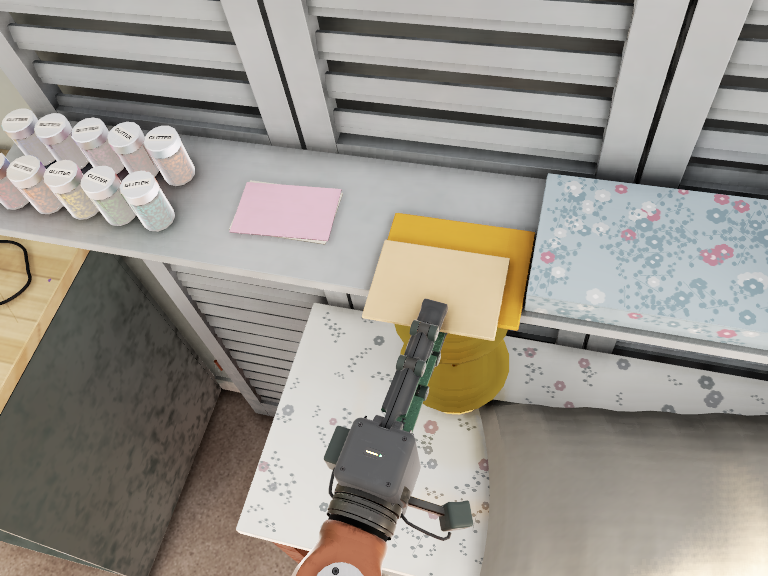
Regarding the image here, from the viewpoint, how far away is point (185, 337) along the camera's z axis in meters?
1.739

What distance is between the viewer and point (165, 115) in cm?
90.5

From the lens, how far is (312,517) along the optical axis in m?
1.043

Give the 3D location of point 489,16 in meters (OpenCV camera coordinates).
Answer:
(0.099, -0.255, 0.651)

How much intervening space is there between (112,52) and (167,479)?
1233mm

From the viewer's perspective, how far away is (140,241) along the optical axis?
82.5 cm

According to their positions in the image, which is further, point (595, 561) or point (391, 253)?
point (595, 561)

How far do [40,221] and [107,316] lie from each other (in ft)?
1.905

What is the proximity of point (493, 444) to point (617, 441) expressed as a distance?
17.8 cm

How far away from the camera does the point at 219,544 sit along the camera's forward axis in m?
1.770

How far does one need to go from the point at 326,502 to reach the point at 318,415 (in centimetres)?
14.1

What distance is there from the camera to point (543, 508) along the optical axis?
899mm

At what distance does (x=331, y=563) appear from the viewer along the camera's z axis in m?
0.571

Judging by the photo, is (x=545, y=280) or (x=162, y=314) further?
(x=162, y=314)

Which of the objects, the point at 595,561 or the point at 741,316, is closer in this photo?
the point at 741,316

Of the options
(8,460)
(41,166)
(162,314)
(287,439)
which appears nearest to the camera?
(41,166)

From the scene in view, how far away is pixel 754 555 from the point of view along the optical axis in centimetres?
83.3

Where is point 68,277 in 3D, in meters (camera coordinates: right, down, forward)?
(-0.578, -0.019, 1.270)

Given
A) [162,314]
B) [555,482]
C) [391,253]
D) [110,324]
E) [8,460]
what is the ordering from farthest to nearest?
[162,314]
[110,324]
[8,460]
[555,482]
[391,253]

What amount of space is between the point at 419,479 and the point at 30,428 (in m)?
0.709

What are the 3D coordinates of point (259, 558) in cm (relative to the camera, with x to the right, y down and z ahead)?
(-31.3, 67.9, 174.2)

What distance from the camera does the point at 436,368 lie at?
1077 millimetres

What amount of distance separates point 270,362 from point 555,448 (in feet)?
2.713
